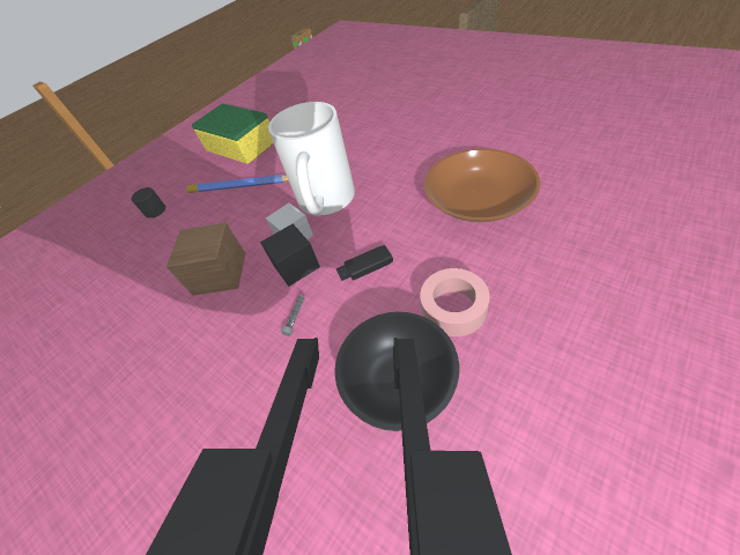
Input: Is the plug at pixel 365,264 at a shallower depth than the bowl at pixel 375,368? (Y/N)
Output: N.
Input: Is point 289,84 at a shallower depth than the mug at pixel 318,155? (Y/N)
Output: N.
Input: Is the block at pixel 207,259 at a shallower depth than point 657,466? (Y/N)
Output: N.
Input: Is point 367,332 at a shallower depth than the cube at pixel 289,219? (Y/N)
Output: Y.
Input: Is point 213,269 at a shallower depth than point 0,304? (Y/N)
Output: Y.
